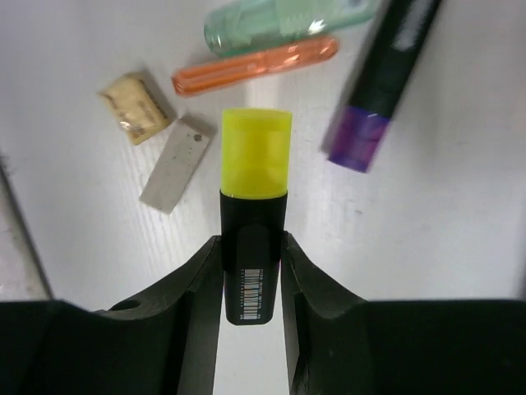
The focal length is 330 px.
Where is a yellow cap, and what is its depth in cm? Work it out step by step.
Pixel: (256, 133)
Edges: (253, 199), (257, 109)
Size in pixels = √((257 - 253)² + (199 - 109)²) = 90 px
True size ≈ 3.3 cm
Depth = focal length × true size / size in pixels = 330 × 3.3 / 90 = 12.1 cm
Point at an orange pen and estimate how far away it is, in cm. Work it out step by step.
Pixel: (196, 80)
Edges: (173, 85), (338, 44)
Size in pixels = √((338 - 173)² + (85 - 44)²) = 170 px
True size ≈ 8.4 cm
Depth = focal length × true size / size in pixels = 330 × 8.4 / 170 = 16.3 cm
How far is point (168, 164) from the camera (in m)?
0.18
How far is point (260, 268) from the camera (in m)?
0.14
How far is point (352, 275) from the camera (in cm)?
23.0
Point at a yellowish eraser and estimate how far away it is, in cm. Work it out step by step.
Pixel: (140, 115)
Edges: (118, 118), (152, 96)
Size in pixels = √((152 - 118)² + (118 - 96)²) = 40 px
True size ≈ 2.2 cm
Depth = focal length × true size / size in pixels = 330 × 2.2 / 40 = 18.2 cm
